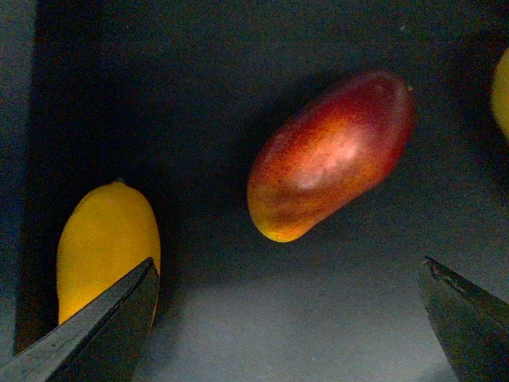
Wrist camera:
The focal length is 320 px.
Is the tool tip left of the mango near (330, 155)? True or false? True
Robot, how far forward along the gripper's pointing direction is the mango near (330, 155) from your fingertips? 73 millimetres
